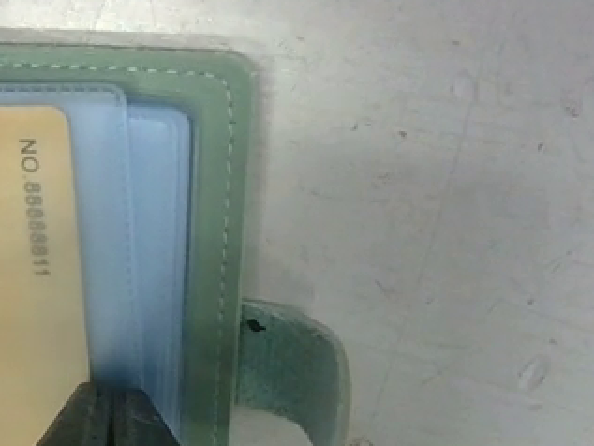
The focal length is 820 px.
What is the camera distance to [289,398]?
0.144m

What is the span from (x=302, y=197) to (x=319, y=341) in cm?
2.6

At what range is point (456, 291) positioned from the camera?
0.139m

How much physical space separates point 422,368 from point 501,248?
0.97 inches

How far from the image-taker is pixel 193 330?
138 mm

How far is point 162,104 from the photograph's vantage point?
0.124m

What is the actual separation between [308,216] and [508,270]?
0.032 metres

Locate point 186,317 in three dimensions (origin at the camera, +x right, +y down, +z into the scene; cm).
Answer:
(-1.9, 1.6, 13.6)

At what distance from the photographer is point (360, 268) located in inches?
5.45

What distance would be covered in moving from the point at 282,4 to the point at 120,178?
1.37 inches

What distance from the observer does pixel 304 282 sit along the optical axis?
14.0 centimetres

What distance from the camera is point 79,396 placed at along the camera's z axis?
127mm

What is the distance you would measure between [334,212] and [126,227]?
3.3cm

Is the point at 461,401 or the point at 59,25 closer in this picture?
the point at 59,25

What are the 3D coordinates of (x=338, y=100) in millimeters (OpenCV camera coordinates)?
(5, -18, 128)

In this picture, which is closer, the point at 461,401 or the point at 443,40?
the point at 443,40

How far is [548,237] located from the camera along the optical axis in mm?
135

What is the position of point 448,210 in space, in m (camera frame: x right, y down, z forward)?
(0.023, -0.002, 0.134)

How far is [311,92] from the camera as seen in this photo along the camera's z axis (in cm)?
12.8
